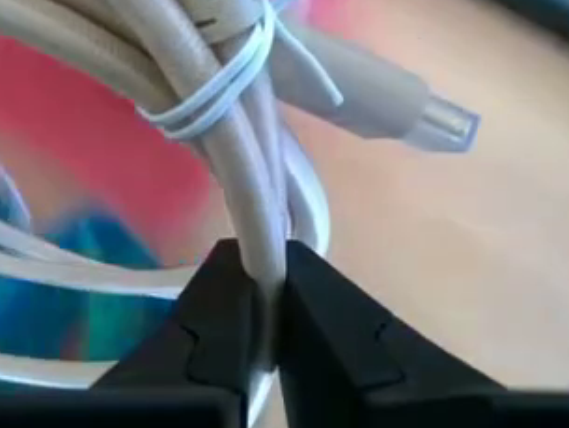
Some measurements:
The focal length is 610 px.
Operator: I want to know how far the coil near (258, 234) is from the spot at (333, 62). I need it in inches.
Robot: 1.4 inches
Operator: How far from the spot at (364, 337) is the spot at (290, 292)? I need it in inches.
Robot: 0.7 inches
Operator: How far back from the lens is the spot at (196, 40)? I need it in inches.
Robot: 3.2 inches
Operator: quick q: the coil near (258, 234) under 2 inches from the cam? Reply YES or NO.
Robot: NO
